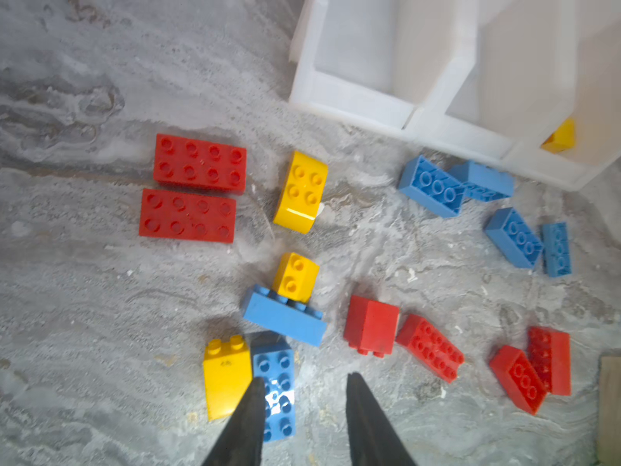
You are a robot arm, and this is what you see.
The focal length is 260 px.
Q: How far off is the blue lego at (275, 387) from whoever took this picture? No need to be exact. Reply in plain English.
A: 0.20 metres or so.
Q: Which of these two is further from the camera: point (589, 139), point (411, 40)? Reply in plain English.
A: Probably point (589, 139).
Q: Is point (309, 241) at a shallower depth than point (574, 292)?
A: yep
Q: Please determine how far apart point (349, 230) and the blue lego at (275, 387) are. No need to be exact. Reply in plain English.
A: Roughly 0.14 metres in a straight line.
